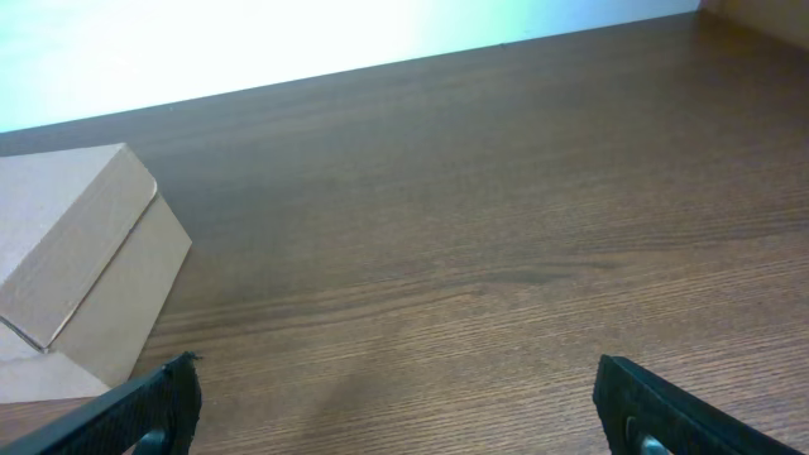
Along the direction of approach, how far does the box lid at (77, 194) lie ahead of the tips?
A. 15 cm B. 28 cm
A
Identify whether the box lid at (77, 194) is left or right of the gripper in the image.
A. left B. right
A
